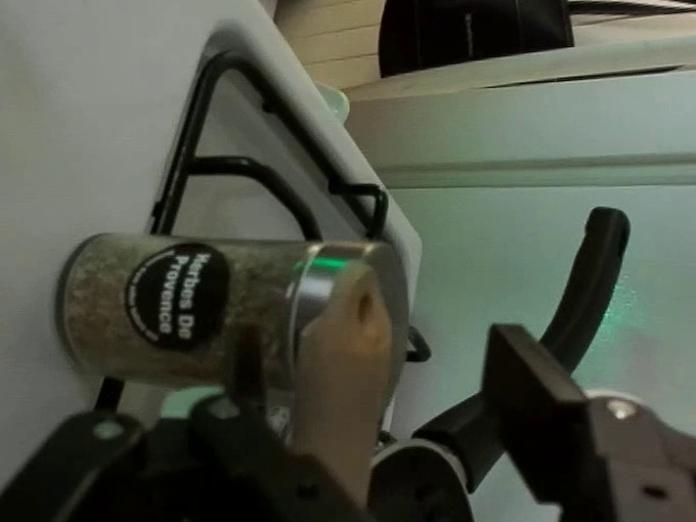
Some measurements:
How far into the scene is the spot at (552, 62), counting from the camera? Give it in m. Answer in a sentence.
The estimated depth of the spot at (552, 62) from the camera is 0.618 m.
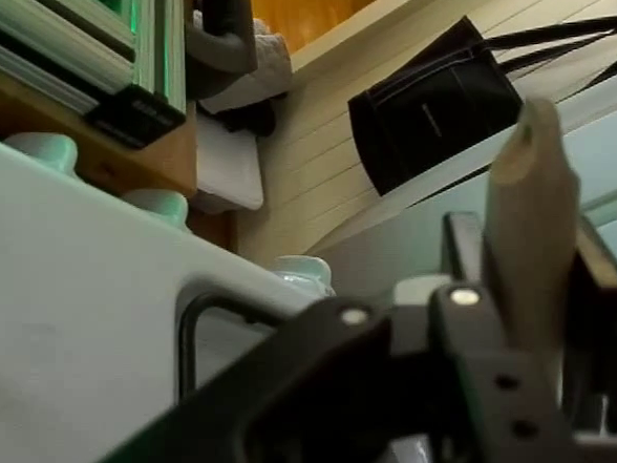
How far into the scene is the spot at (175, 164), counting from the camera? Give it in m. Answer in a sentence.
The estimated depth of the spot at (175, 164) from the camera is 0.449 m.
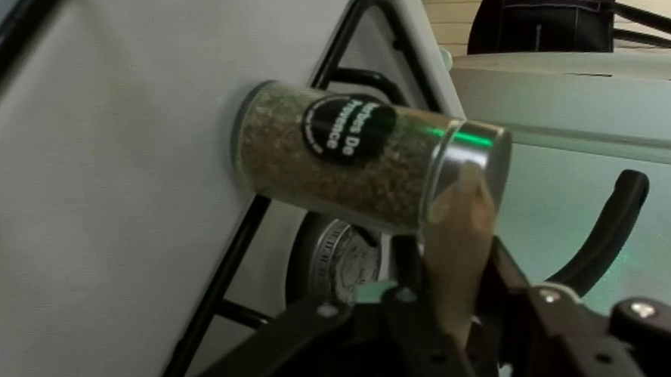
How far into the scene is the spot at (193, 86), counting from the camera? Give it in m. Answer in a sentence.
The estimated depth of the spot at (193, 86) from the camera is 0.183 m.
